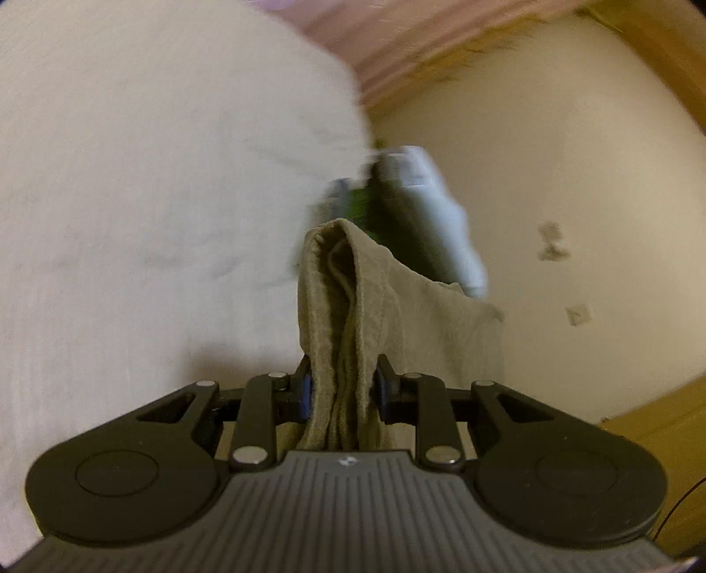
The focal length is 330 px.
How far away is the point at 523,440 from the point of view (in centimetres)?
6.1

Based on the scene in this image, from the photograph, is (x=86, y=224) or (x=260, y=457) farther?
(x=86, y=224)

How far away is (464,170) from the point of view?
5.153 feet

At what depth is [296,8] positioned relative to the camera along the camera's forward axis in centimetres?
111.0

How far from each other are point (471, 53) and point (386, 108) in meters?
0.653

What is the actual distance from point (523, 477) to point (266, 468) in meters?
0.052

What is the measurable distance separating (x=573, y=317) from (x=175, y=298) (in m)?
1.454

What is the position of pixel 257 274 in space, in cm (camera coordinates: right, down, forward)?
(-12.6, -1.9, 46.1)

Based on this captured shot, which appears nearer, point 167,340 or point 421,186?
point 167,340

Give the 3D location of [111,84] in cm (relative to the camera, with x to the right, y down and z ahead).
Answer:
(-33.4, -29.0, 31.5)

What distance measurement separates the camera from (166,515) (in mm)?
41

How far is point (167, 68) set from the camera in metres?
0.410

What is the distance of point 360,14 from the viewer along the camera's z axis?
47.38 inches

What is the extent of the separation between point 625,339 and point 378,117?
1851mm

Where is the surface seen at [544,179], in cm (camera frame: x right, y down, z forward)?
(94.5, -51.8, 131.3)

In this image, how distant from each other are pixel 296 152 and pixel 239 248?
29.7 centimetres

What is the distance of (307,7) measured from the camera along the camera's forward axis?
1.113 meters

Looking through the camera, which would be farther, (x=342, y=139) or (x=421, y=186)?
(x=342, y=139)

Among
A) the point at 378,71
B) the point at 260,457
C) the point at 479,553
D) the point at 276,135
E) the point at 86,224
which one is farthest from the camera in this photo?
the point at 378,71

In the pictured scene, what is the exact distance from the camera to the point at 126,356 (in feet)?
0.871

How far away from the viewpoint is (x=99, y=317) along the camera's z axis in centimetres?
25.6

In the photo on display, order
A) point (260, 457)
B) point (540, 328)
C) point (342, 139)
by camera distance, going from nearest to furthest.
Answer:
1. point (260, 457)
2. point (342, 139)
3. point (540, 328)

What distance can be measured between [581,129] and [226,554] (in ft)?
6.033
